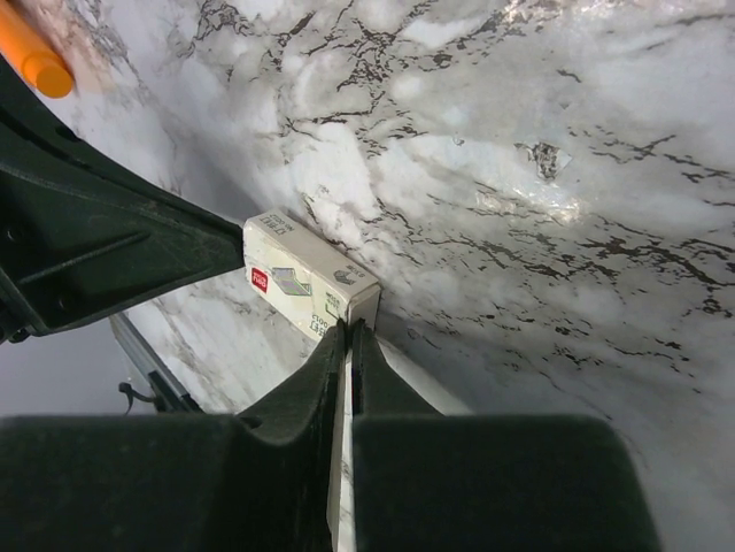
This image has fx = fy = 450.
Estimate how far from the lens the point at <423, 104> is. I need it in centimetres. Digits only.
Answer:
10.9
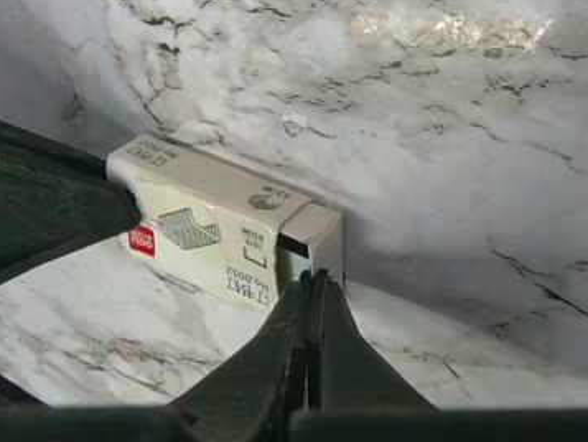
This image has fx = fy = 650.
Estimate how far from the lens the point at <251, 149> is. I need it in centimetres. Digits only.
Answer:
15.6
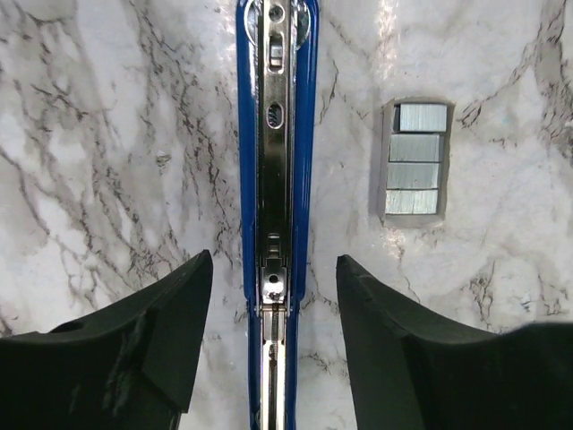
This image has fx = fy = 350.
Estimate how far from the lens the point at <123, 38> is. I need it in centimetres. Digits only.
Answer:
15.7
